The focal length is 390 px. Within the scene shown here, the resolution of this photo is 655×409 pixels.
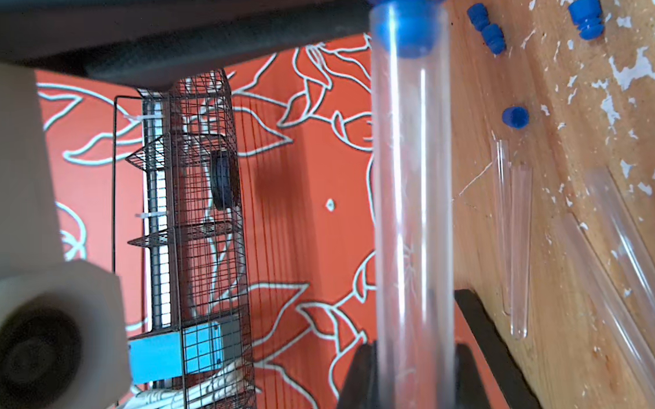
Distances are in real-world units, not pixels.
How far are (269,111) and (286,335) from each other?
0.355 meters

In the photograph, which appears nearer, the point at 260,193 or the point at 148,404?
the point at 148,404

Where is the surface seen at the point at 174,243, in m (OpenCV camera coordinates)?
(-0.217, 0.049, 0.677)

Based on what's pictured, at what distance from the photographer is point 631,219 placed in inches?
7.22

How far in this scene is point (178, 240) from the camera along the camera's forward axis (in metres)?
0.686

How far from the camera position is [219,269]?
693 mm

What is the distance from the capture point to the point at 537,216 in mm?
276

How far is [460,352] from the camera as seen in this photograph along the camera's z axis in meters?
0.074

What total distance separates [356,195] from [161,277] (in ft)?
1.019

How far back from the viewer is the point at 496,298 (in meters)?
0.372

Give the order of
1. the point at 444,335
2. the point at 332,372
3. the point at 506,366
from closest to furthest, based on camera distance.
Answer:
the point at 444,335 < the point at 506,366 < the point at 332,372

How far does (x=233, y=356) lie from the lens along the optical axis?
542 millimetres

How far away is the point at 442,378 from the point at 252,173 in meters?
0.669

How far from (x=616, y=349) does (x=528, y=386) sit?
0.455ft

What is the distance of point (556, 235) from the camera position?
10.03 inches

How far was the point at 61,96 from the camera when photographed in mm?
716

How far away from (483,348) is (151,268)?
486mm

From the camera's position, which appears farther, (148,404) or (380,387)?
(148,404)

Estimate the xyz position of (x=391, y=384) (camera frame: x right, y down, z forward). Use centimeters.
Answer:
(1.2, 2.9, 7.2)

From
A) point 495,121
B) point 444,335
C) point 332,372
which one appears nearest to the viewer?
point 444,335

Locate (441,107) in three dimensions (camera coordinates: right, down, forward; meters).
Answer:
(0.020, -0.016, 0.066)

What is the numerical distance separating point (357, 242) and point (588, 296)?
1.608 ft
